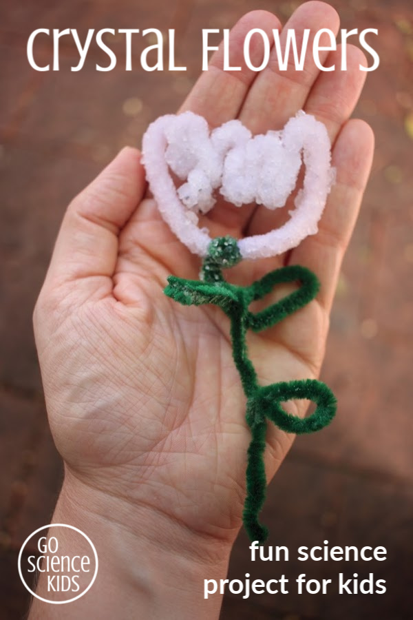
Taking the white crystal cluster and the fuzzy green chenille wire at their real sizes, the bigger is the fuzzy green chenille wire.
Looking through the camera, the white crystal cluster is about 0.309m away.
